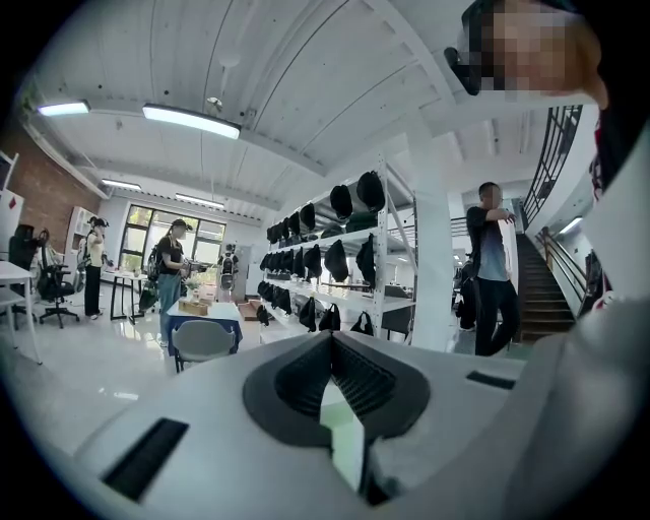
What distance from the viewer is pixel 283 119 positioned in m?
1.41

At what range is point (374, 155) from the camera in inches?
62.88

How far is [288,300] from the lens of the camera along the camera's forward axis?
1442 mm

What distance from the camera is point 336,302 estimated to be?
0.94m

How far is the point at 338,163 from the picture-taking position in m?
2.00

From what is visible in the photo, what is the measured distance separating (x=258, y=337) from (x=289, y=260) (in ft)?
5.63

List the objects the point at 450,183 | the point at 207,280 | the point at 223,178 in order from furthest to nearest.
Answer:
the point at 450,183 → the point at 207,280 → the point at 223,178

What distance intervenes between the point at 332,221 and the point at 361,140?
1156mm

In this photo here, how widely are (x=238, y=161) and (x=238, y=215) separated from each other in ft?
8.28

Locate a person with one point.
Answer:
[492,264]

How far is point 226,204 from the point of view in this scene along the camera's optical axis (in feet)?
12.21

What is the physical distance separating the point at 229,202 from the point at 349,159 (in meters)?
3.46

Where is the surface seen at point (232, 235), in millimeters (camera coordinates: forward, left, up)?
(4196, 2867, 639)

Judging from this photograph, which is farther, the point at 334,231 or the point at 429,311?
the point at 334,231

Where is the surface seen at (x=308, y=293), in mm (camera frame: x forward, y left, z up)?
(1207, 148, -297)

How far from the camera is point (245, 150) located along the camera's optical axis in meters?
1.91

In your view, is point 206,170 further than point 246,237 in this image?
No

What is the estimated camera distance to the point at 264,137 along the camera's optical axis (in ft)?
5.36
